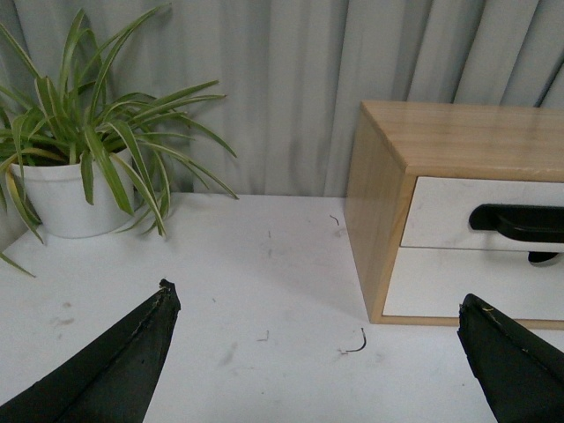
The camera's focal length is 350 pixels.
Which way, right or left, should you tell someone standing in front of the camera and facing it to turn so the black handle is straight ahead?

left

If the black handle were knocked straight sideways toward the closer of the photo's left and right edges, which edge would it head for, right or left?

right

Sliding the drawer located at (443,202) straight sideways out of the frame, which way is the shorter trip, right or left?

right

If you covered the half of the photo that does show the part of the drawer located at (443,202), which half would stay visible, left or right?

left

